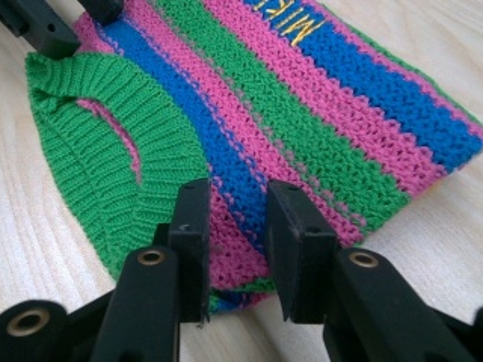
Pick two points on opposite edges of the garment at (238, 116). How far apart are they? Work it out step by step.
Actual size: about 11.7 cm
Edge pixels: (75, 216), (368, 39)
Size in pixels = sqrt((368 - 75)^2 + (216 - 39)^2) = 342 px
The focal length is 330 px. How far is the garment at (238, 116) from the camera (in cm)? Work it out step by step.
Depth = focal length * actual size / size in pixels = 330 * 11.7 / 342 = 11.3 cm
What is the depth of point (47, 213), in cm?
13.2
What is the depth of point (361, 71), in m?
0.102
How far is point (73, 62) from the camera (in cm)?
14.9
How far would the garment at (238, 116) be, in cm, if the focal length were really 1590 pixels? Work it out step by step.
Depth = focal length * actual size / size in pixels = 1590 * 11.7 / 342 = 54.4 cm
